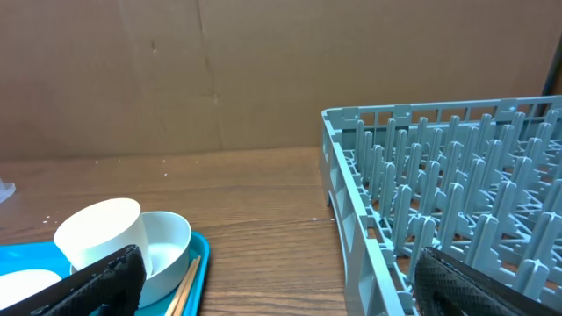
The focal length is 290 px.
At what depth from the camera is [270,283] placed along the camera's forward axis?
312mm

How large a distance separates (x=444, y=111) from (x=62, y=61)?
0.77 meters

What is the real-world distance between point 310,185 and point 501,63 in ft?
1.49

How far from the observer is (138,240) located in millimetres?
274

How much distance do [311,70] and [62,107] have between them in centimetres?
54.4

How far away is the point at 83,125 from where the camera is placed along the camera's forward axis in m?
0.64

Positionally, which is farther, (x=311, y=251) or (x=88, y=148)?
(x=88, y=148)

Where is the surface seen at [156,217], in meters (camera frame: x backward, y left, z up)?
(-0.350, 0.150, -0.074)

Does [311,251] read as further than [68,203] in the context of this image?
No

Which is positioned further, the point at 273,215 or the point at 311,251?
the point at 273,215

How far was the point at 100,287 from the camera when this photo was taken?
0.07 meters

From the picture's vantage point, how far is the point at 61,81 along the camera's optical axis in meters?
0.59

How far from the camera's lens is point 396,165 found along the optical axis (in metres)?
0.46

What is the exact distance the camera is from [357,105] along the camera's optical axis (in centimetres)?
60.1

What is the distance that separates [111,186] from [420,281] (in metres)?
0.58

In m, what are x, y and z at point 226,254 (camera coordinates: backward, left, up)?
(-0.356, 0.064, -0.123)

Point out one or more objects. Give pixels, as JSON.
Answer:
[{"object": "grey rack", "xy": [439, 202]}]

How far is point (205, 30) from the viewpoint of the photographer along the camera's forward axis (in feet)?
1.77
